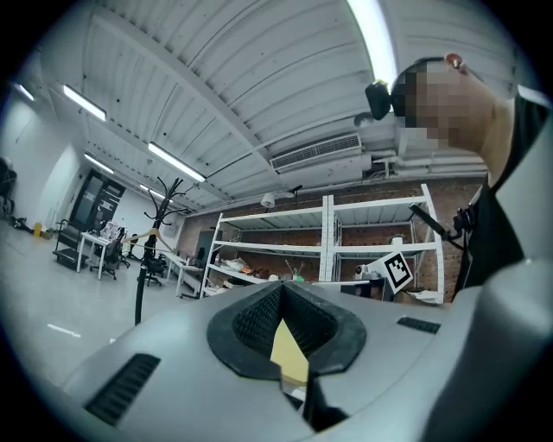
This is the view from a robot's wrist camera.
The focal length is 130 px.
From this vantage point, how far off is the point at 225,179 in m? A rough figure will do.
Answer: In this image, the depth of the point at 225,179 is roughly 2.9 m.
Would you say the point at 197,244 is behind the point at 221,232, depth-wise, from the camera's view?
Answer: yes
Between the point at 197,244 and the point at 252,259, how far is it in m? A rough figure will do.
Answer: In the real scene, the point at 252,259 and the point at 197,244 are separated by 1.7 m, point to point.
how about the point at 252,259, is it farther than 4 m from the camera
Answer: no
